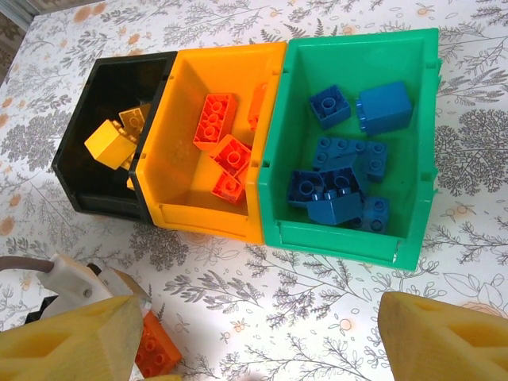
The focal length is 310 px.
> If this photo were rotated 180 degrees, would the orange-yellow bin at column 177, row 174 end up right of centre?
yes
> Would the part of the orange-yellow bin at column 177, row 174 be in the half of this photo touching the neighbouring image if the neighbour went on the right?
no
